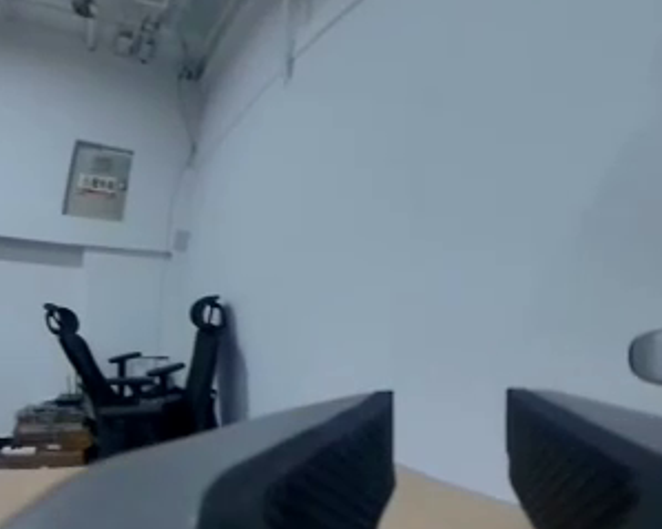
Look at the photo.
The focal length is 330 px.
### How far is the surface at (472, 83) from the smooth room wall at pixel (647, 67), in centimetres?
Approx. 34.0 centimetres.

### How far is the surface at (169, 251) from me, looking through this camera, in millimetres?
Approx. 2588 millimetres.

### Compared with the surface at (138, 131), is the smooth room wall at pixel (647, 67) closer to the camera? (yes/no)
Yes.

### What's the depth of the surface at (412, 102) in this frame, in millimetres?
Approx. 713 millimetres.

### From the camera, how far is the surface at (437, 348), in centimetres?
Approx. 63.6 centimetres.

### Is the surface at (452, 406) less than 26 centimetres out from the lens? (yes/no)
No.

